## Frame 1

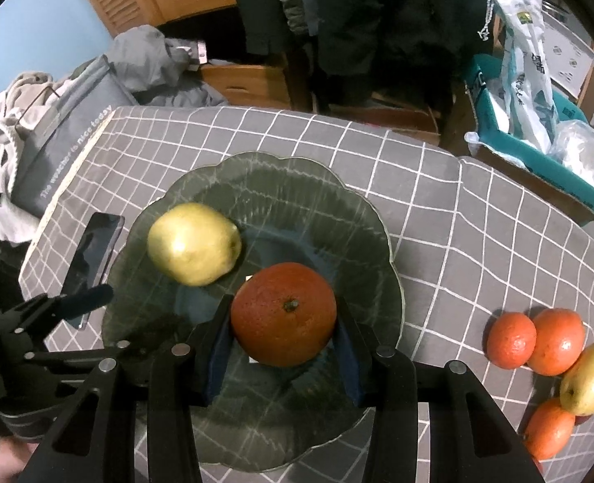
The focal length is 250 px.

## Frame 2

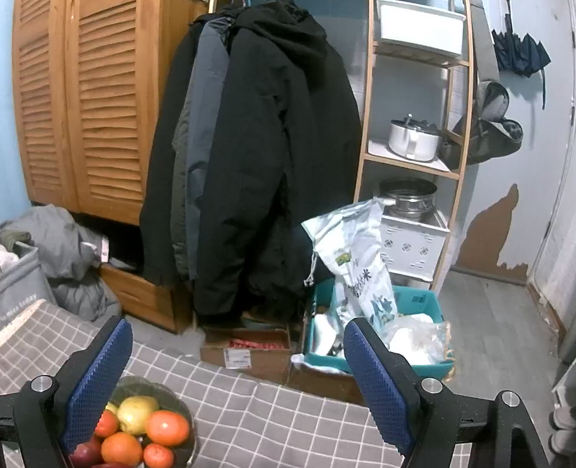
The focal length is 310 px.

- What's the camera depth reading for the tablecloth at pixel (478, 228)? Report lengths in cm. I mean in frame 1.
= 17.8
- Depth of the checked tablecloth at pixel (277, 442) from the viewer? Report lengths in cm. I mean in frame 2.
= 40.4
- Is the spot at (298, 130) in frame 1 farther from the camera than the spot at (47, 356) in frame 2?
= no
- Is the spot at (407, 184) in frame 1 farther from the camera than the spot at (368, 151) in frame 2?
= no
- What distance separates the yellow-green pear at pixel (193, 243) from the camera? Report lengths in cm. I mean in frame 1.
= 17.6
